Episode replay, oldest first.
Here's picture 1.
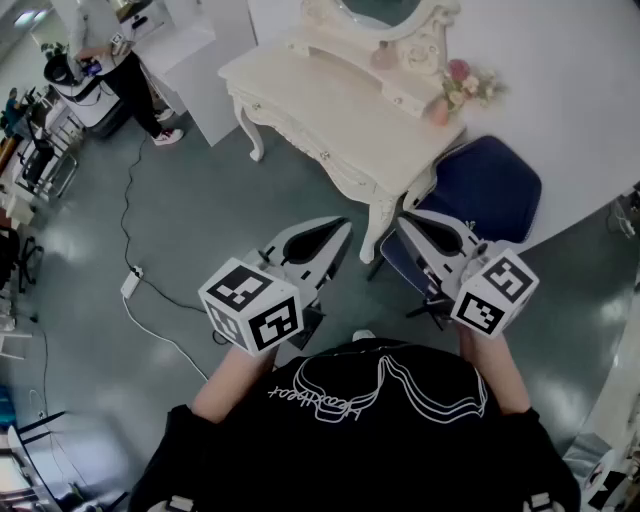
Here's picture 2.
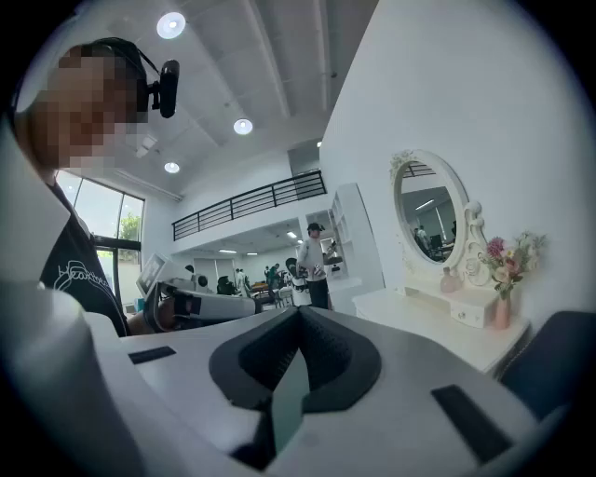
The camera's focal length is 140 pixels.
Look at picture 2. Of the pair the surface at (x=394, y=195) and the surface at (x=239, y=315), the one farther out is the surface at (x=394, y=195).
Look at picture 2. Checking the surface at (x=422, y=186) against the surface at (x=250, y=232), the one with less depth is the surface at (x=422, y=186).
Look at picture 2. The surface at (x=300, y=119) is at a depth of 13 feet.
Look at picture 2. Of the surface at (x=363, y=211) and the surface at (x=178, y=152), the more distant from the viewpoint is the surface at (x=178, y=152).
